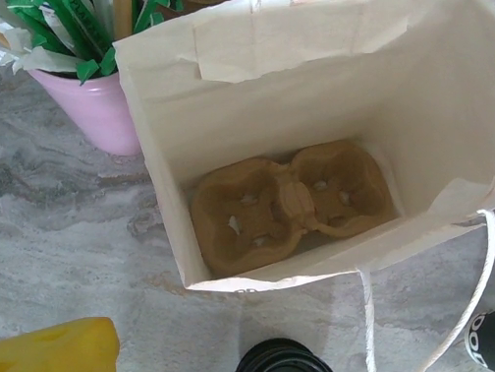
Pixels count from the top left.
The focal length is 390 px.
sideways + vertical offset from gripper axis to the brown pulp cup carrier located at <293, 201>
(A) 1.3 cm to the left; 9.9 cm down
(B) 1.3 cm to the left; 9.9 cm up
A
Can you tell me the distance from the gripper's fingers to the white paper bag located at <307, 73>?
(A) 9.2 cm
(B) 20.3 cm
B
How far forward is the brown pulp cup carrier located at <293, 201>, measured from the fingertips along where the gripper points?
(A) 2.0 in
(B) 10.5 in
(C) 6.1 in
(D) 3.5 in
B
